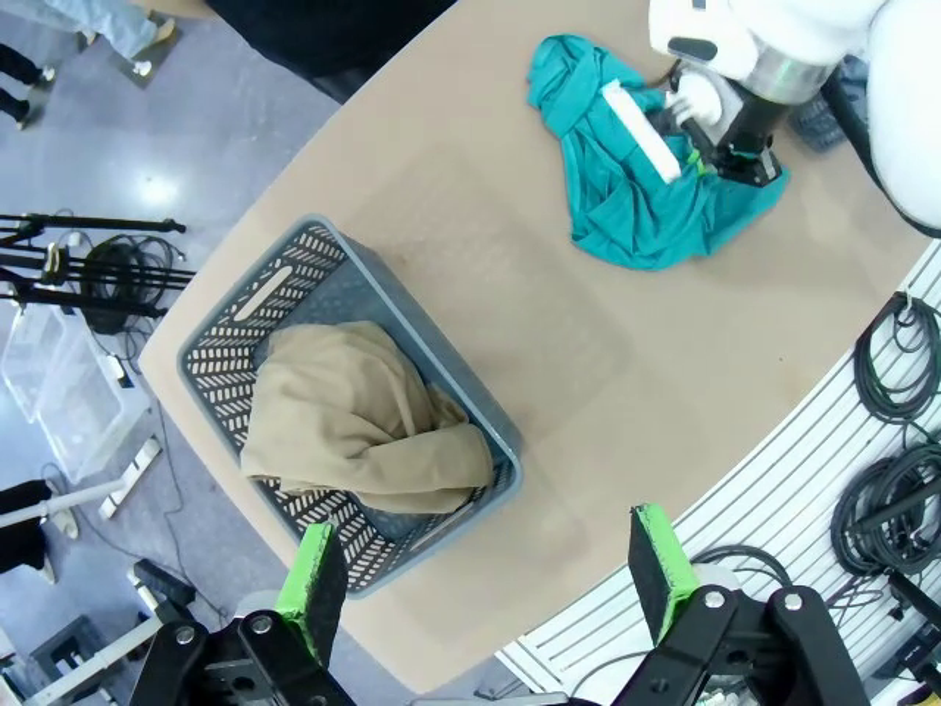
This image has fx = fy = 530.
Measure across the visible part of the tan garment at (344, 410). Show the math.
True span: about 21.5 cm
Opposite edges: (255, 392), (483, 438)
Apparent span = sqrt((483 - 255)^2 + (438 - 392)^2) = 233 px
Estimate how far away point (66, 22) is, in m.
1.576
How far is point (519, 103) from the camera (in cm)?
53.2
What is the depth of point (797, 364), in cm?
49.1
